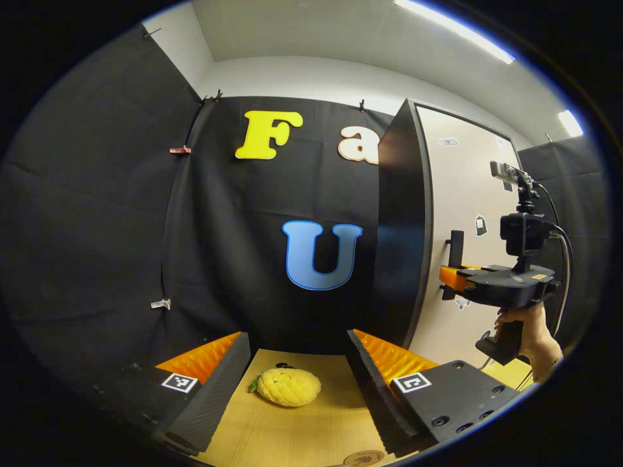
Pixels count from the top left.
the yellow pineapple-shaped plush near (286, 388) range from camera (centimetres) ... 43
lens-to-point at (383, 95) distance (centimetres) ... 101
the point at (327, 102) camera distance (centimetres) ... 93
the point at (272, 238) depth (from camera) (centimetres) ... 83
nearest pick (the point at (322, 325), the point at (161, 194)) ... point at (161, 194)
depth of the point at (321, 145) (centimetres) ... 89
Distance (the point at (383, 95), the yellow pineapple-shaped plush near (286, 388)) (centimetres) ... 171
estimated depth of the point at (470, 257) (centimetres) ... 35
